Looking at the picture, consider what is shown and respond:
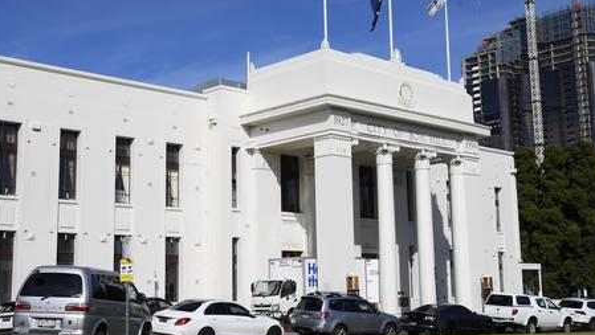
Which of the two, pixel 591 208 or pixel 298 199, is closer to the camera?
pixel 298 199

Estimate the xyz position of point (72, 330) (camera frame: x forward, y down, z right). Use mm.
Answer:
(19476, 3630, -5019)

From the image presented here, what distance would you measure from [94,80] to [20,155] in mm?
4906

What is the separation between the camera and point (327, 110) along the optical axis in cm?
4013

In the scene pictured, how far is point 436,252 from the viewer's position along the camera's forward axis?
50.1m

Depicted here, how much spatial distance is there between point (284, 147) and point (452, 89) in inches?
437

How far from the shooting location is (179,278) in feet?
129

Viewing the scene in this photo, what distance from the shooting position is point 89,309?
19715 millimetres

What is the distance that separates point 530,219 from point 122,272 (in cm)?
4542

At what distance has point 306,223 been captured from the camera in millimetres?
44241

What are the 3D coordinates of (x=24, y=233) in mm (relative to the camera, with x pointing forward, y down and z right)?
(34241, 2600, -10722)

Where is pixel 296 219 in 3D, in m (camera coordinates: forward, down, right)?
(43.92, 2.60, -0.07)

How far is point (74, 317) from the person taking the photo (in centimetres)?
1953

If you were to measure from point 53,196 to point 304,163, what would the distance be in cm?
1418

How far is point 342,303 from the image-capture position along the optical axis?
29374 mm

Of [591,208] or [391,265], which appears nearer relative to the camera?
[391,265]

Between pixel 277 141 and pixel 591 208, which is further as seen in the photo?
pixel 591 208

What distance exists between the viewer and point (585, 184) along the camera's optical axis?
60659 mm

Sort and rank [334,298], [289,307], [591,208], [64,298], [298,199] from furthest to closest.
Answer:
[591,208]
[298,199]
[289,307]
[334,298]
[64,298]

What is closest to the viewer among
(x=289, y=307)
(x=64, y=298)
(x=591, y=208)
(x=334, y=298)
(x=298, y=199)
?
(x=64, y=298)

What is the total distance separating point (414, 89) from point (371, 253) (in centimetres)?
911

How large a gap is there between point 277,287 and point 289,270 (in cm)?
146

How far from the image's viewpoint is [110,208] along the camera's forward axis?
37218 mm
